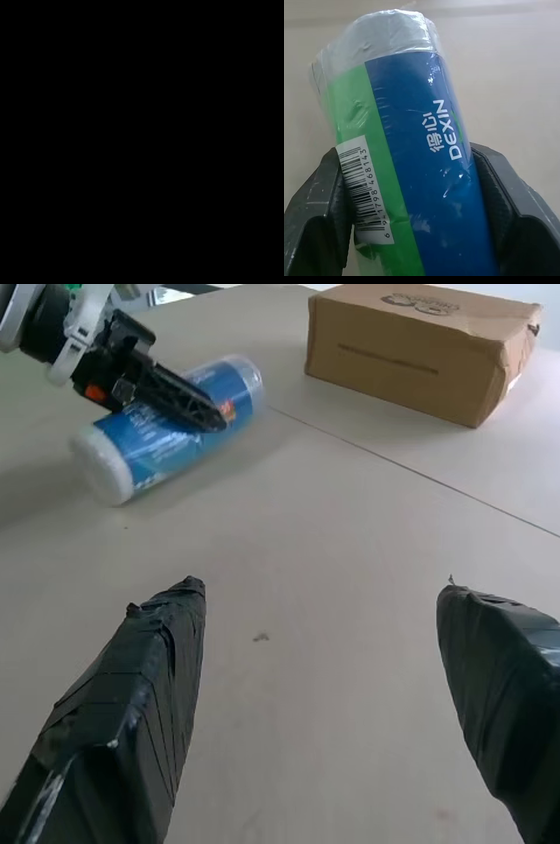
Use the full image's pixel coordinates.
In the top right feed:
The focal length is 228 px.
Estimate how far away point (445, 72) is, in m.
0.077
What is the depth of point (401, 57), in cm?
7.1
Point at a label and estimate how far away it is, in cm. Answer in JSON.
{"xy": [436, 190], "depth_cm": 6.4}
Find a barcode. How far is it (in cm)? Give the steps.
Position in the image: (364, 192)
Opposite edges: (353, 138), (376, 244)
Size in pixels = √((376 − 353)² + (244 − 138)²) = 108 px
Real size ≈ 3.3 cm
Depth = focal length × real size ÷ size in pixels = 228 × 3.3 ÷ 108 = 7.0 cm
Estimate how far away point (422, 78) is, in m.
0.070
